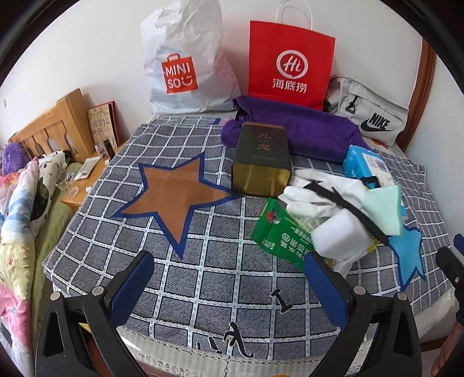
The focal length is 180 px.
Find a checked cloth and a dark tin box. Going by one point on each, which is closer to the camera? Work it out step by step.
Checked cloth: at (203, 278), depth ≈ 18.9 cm
Dark tin box: at (261, 159), depth ≈ 22.4 cm
Compare the depths: 18.9 < 22.4
Closer to the camera: checked cloth
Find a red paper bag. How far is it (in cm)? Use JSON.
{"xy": [290, 61], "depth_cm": 33.4}
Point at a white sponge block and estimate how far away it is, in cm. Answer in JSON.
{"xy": [339, 235], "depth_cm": 14.7}
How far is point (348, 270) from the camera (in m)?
0.18
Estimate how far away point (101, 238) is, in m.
0.21
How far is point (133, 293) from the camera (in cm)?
7.5
